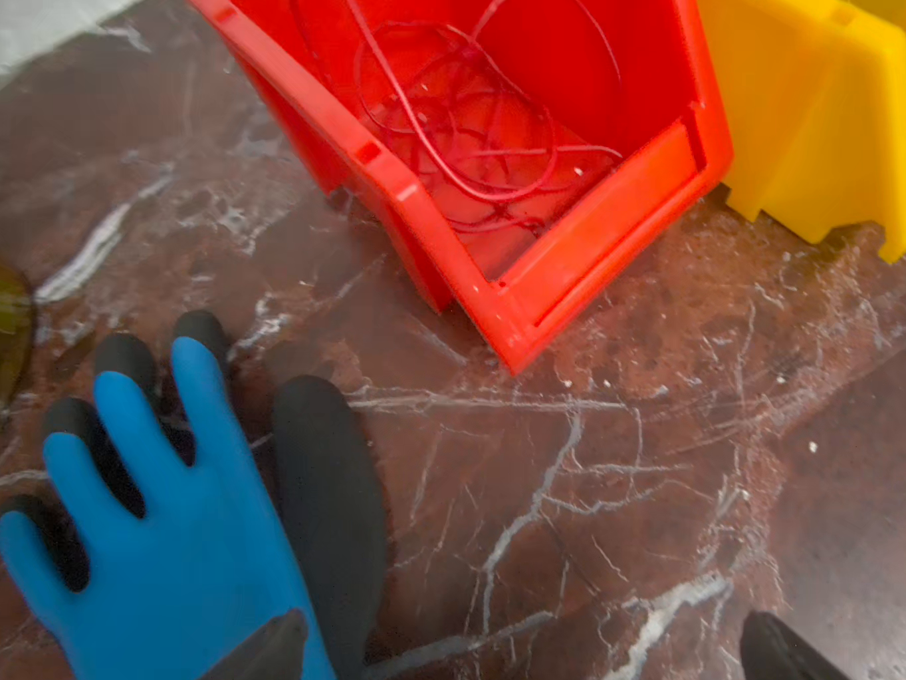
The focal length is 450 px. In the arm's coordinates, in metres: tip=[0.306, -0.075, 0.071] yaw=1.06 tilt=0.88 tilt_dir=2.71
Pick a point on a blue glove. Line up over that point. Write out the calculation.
Blue glove: at (173, 539)
Going straight down, the gripper lands at: (538, 619)
Offset right in the picture ≈ -0.120 m
Offset up in the picture ≈ 0.023 m
Picture right, in the arm's axes = (cos(yaw), sin(yaw)) = (cos(1.06), sin(1.06)) = (0.489, 0.872)
Picture up, in the arm's axes = (-sin(yaw), cos(yaw)) = (-0.872, 0.489)
Move = offset right × picture right + offset up × picture up = -0.120 × (0.489, 0.872) + 0.023 × (-0.872, 0.489) = (-0.079, -0.093) m
Target = tip + move = (0.306, -0.075) + (-0.079, -0.093) = (0.227, -0.168) m
Length of the move = √((-0.079)² + (-0.093)²) = 0.122 m
Lined up already (within 0.02 m)? 0.122 ≥ 0.02, so no
